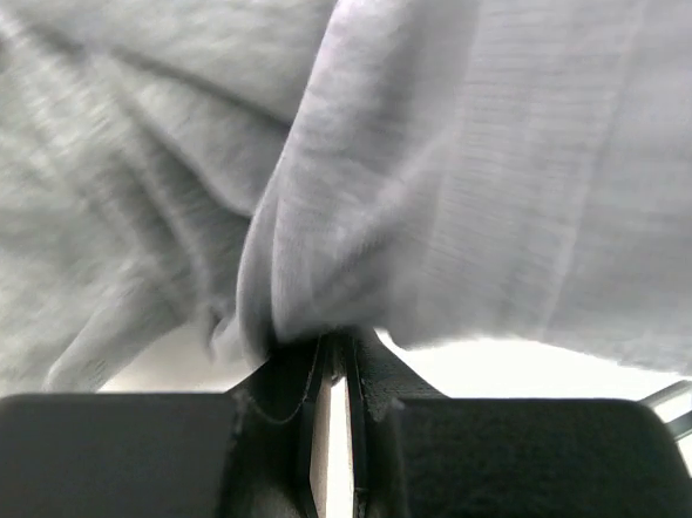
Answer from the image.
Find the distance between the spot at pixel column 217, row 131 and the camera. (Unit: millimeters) 107 millimeters.
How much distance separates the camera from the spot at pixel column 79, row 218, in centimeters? 13 centimeters.
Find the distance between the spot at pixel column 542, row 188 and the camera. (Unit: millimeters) 97 millimeters.
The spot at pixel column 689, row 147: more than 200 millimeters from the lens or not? Nope.
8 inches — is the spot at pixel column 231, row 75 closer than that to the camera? Yep.
